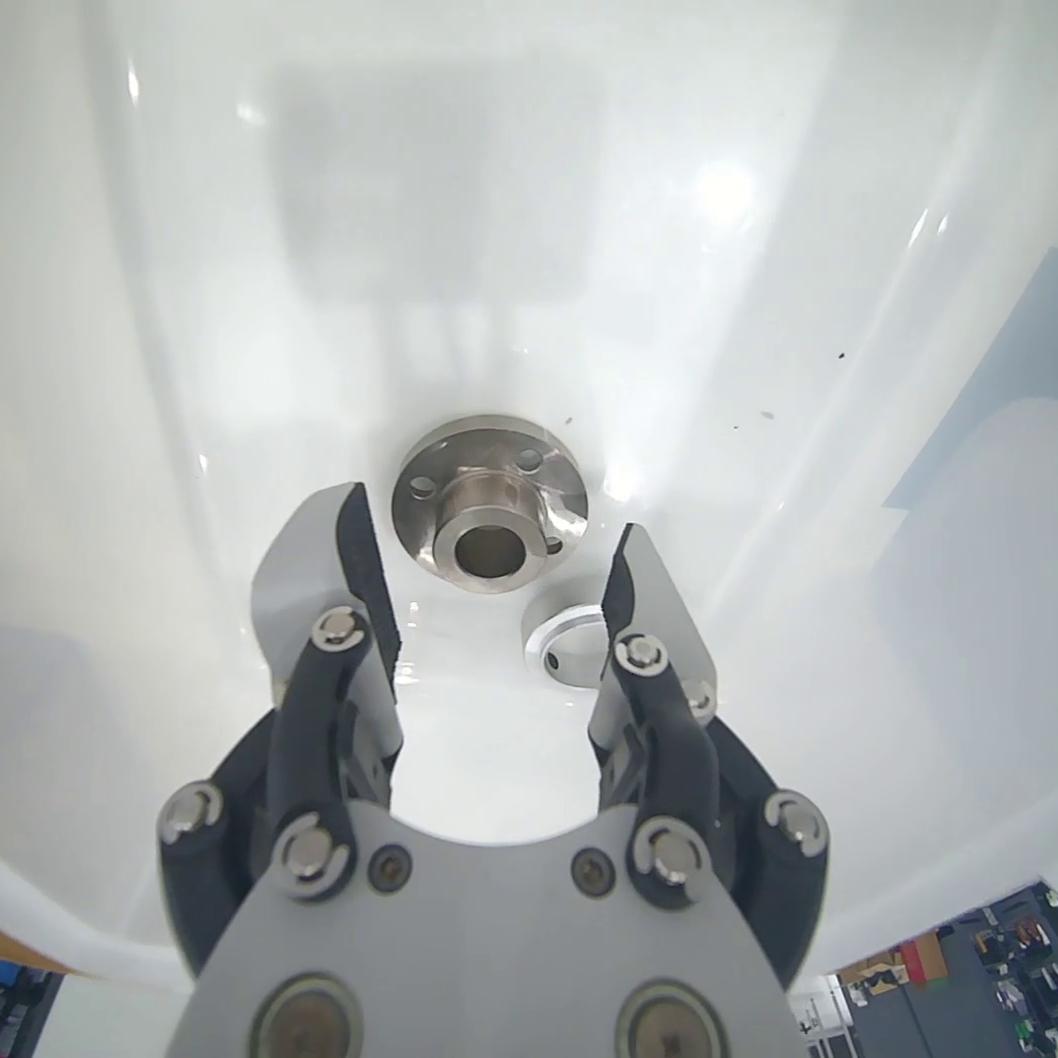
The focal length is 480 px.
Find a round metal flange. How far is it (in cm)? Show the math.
Position in the image: (488, 497)
Opposite edges: (408, 552), (568, 452)
Apparent size = sqrt((568 - 408)^2 + (552 - 452)^2) = 189 px
True size ≈ 5.2 cm
Depth = focal length * true size / apparent size = 480 * 5.2 / 189 = 13.2 cm
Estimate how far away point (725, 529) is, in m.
0.152
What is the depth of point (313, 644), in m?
0.084
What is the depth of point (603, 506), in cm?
14.6
